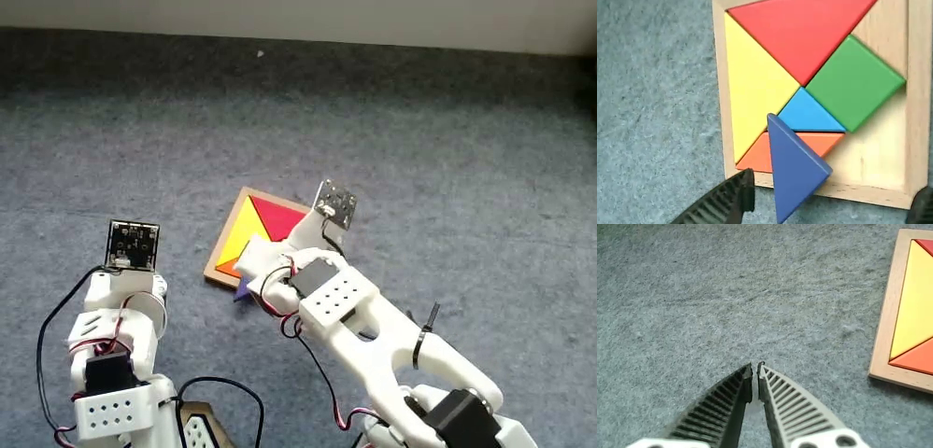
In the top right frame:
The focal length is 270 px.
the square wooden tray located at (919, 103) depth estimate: 12.2 cm
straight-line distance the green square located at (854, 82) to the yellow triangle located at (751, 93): 6.1 cm
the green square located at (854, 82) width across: 3.4 cm
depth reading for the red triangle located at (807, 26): 14.0 cm
